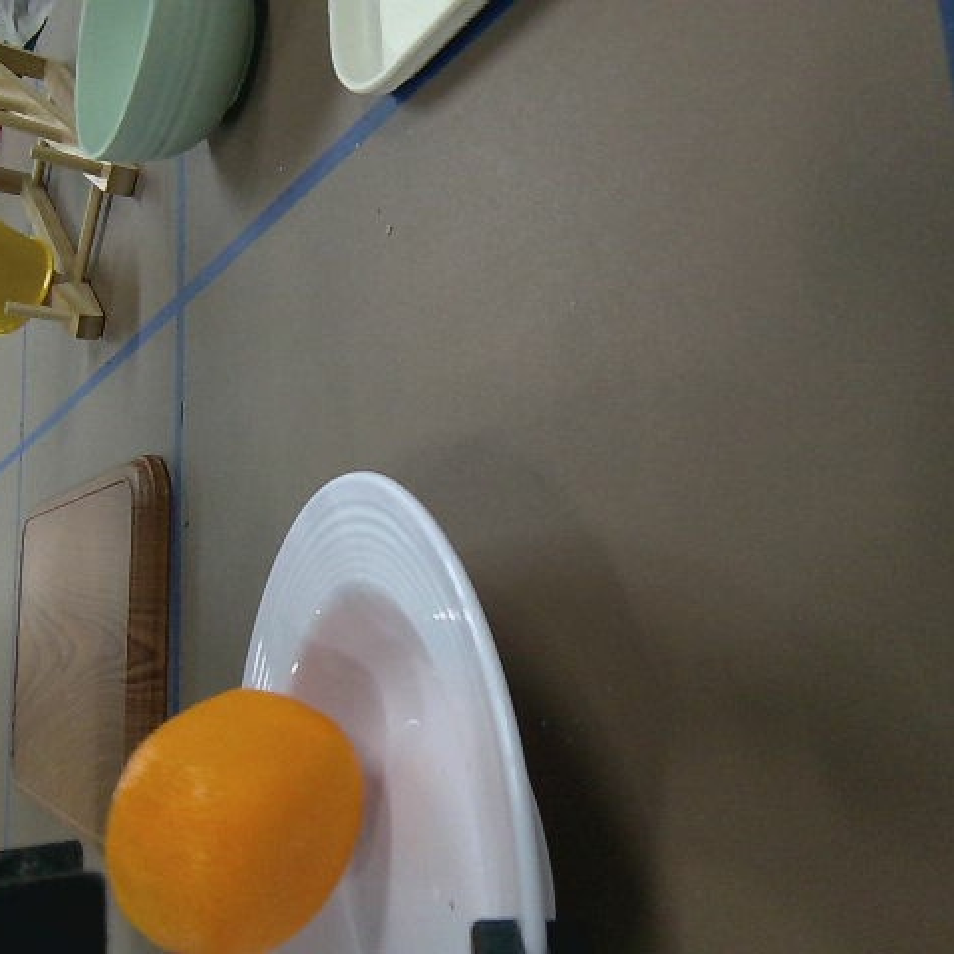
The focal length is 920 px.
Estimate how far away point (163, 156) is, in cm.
43.8
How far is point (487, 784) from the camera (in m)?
0.176
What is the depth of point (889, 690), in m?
0.166
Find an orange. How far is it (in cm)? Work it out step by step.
Location: (235, 813)
Edges: (120, 779), (345, 869)
Apparent size = sqrt((345 - 120)^2 + (869 - 779)^2) = 242 px
True size: about 6.6 cm
Depth = focal length * true size / apparent size = 920 * 6.6 / 242 = 25.1 cm
